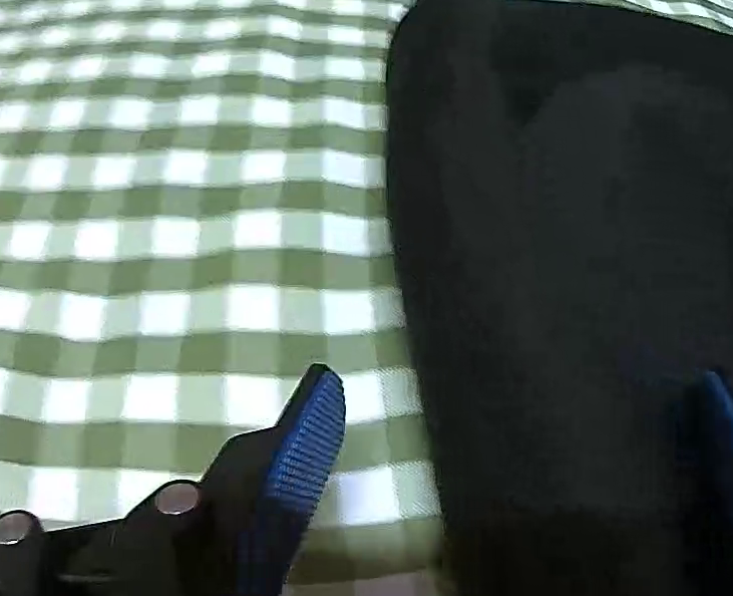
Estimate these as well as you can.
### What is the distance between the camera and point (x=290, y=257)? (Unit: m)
~0.197 meters

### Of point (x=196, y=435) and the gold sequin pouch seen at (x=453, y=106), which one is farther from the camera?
not in the image

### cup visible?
no

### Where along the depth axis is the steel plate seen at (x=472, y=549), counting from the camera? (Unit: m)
no steel plate in this image

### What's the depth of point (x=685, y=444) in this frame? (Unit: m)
~0.120 meters

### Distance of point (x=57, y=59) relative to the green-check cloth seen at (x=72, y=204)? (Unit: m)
~0.090 meters

